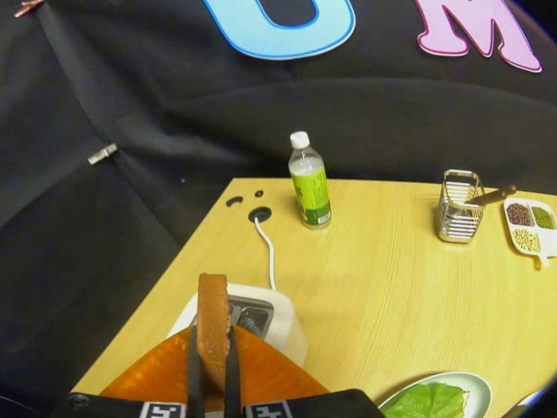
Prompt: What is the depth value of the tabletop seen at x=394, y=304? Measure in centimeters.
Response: ~37.2 cm

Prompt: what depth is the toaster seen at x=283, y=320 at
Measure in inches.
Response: ~8.9 in

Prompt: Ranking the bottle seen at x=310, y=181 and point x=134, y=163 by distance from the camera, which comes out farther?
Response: point x=134, y=163

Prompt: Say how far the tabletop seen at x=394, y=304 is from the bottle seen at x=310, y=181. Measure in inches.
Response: ~10.7 in

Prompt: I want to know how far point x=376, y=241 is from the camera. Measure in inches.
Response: ~19.0 in

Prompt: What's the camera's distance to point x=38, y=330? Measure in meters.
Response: ~0.490 m

